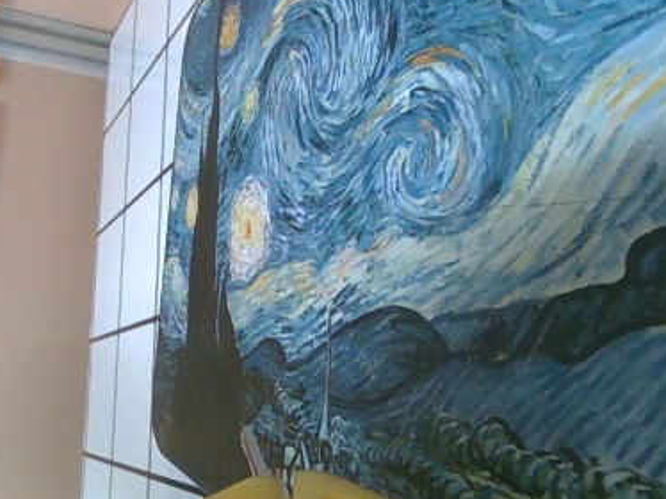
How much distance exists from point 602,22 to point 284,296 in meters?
0.077

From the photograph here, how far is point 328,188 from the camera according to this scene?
0.124 m

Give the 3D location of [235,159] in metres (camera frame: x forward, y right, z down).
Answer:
(0.162, -0.023, -0.021)

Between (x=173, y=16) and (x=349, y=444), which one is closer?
(x=349, y=444)

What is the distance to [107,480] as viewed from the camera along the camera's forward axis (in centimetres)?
52.7

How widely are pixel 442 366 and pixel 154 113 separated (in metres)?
0.466

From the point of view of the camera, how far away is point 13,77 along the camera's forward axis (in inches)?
28.26

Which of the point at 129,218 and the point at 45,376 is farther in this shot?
the point at 45,376

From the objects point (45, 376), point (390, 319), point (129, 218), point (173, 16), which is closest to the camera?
point (390, 319)

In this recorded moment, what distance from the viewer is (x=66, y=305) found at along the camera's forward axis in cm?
69.3

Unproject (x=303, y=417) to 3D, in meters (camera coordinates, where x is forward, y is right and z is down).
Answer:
(0.124, -0.005, 0.030)

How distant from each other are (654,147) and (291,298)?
0.076 m

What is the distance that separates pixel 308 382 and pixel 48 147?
0.680 m

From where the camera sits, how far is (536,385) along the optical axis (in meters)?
0.080

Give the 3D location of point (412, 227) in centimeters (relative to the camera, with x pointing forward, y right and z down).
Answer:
(10.2, 1.1, -0.3)

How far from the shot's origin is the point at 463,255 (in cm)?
9.2

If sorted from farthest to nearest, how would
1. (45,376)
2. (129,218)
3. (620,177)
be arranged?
1. (45,376)
2. (129,218)
3. (620,177)

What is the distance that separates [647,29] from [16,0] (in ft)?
2.430

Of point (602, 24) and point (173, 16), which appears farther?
point (173, 16)

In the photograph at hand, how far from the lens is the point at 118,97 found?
0.631 metres

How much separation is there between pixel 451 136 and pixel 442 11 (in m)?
0.018

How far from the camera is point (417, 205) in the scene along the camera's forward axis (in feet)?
0.333

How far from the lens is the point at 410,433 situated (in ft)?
0.321
